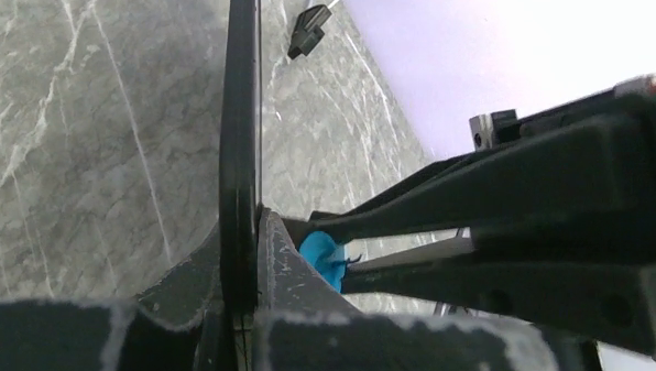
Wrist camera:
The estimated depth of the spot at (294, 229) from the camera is 16.3 centimetres.
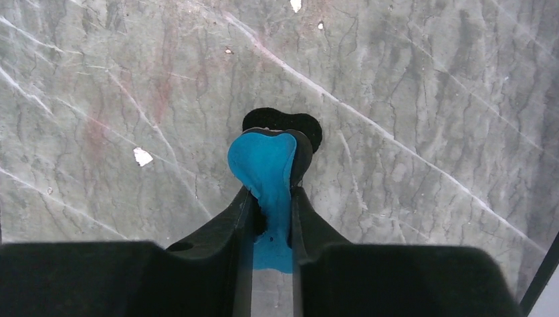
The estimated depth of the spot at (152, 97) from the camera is 14.2 centimetres.
